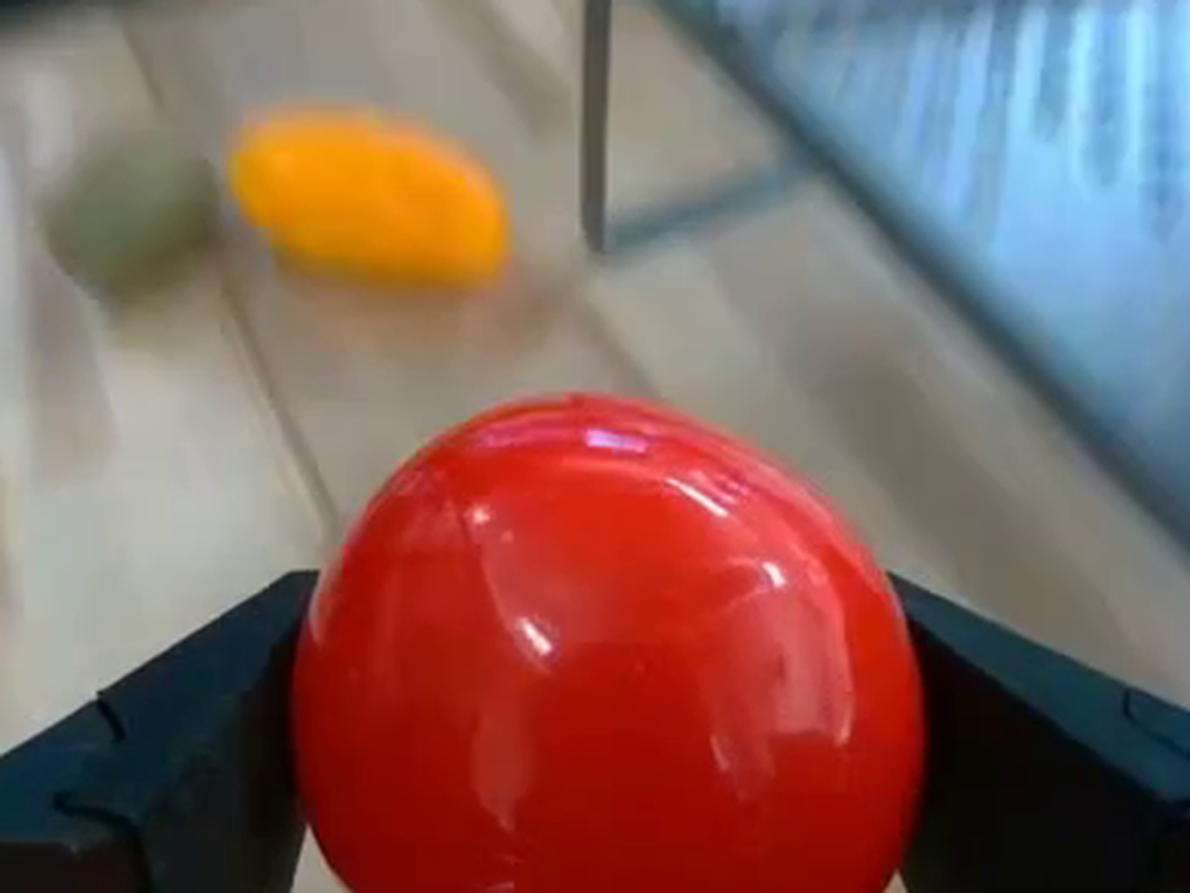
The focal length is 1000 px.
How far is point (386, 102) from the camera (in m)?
0.444
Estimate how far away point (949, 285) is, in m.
0.193
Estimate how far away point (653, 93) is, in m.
0.435
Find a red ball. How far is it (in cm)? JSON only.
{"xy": [607, 686], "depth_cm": 7.1}
